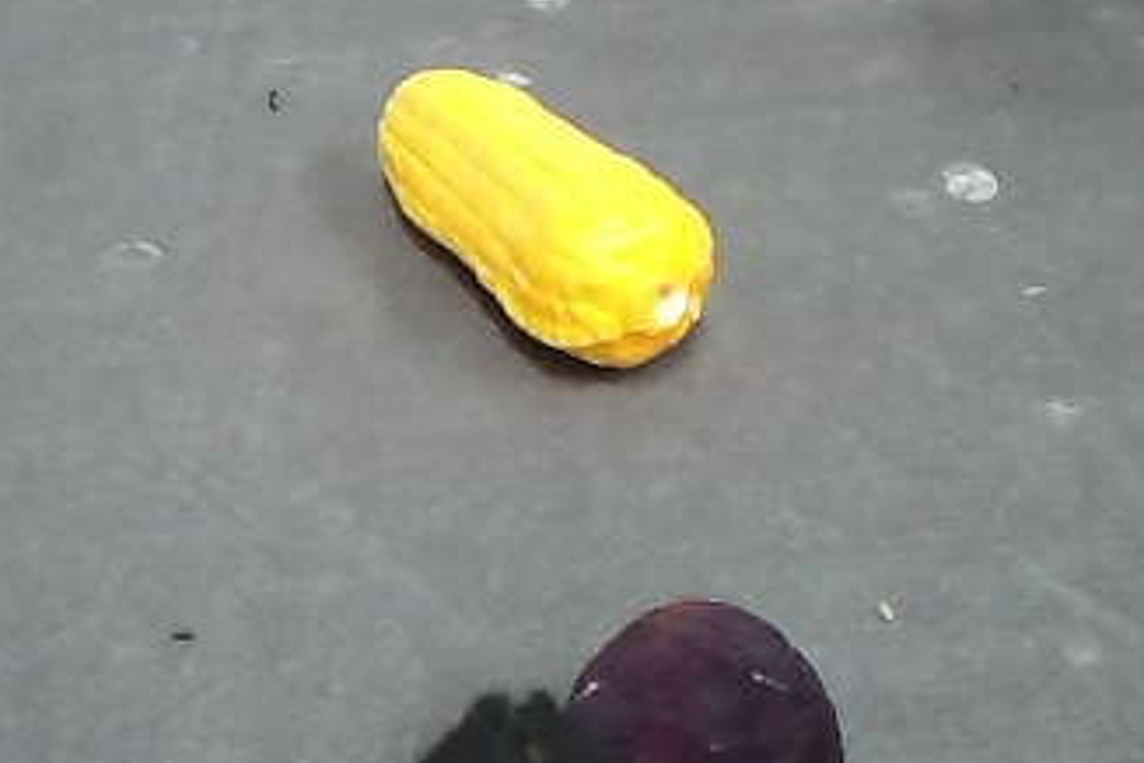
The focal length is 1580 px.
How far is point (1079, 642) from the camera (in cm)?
29.9
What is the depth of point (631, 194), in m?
0.364
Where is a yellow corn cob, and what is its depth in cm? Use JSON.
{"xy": [592, 250], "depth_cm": 35.2}
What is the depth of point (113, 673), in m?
0.295
